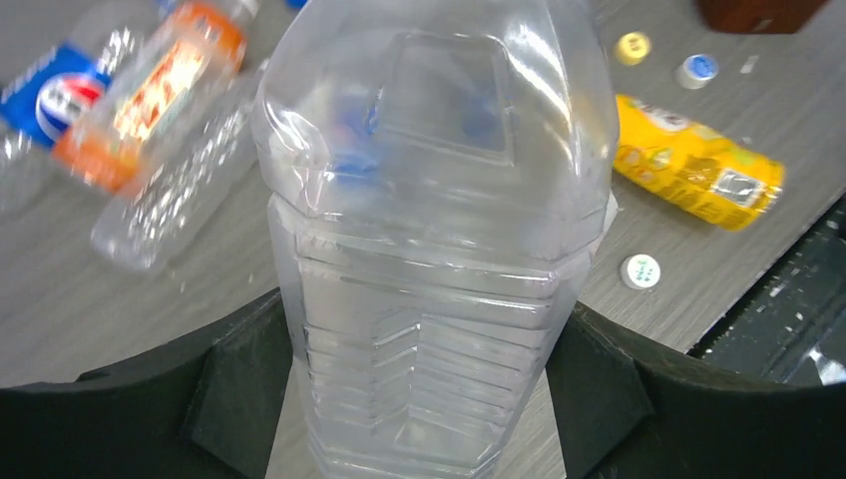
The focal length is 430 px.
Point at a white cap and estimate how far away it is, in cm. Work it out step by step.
Pixel: (638, 269)
Edge pixels: (621, 271), (659, 271)
Size in pixels = 659 - 621 = 38 px
Actual size ≈ 3.3 cm
Depth = focal length × actual size / size in pixels = 430 × 3.3 / 38 = 37.3 cm
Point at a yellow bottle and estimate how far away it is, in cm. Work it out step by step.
Pixel: (712, 177)
Edge pixels: (621, 129), (771, 207)
Size in pixels = √((771 - 621)² + (207 - 129)²) = 169 px
Actual size ≈ 13.1 cm
Depth = focal length × actual size / size in pixels = 430 × 13.1 / 169 = 33.3 cm
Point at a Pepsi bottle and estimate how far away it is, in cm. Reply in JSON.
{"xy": [63, 84], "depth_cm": 33.6}
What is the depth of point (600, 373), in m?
0.094
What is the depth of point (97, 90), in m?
0.344
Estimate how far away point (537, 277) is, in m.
0.095
